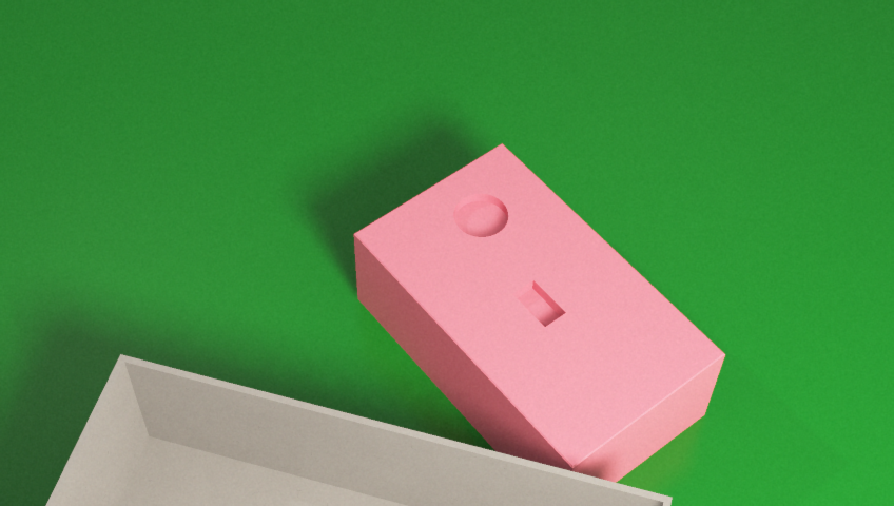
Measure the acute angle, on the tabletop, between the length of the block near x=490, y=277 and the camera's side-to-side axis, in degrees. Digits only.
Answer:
51
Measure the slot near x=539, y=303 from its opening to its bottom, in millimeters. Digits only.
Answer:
5
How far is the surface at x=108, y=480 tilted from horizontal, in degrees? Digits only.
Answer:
90
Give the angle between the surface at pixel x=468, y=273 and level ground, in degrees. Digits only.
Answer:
0
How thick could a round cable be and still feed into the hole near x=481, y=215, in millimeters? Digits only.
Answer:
21
